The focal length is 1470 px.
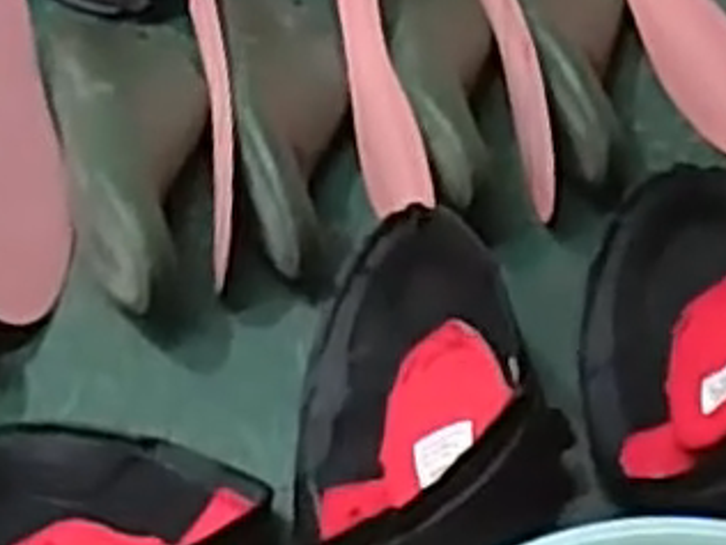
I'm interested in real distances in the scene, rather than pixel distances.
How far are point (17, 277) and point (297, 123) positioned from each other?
0.578 ft

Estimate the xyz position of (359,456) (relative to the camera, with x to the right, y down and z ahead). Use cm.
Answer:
(0.0, 9.5, 79.0)

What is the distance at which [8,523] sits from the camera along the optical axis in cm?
78.8

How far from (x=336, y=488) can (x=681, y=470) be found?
6.95 inches

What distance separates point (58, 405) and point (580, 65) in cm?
34.3

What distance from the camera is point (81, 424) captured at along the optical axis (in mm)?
838

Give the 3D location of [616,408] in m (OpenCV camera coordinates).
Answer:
(0.135, 0.072, 0.783)

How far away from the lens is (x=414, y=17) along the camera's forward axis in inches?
35.68

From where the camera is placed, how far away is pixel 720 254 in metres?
0.788

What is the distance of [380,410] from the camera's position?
799 millimetres

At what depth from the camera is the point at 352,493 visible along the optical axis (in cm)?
77.1

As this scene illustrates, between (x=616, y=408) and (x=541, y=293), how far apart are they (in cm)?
8.9

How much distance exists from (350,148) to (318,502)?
0.775ft

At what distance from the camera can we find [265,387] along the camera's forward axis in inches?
32.81

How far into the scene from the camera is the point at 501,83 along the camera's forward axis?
906 mm

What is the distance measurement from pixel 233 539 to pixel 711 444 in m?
0.236

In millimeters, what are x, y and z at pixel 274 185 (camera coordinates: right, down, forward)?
(-48, -49, 830)

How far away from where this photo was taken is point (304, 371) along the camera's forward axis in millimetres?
834
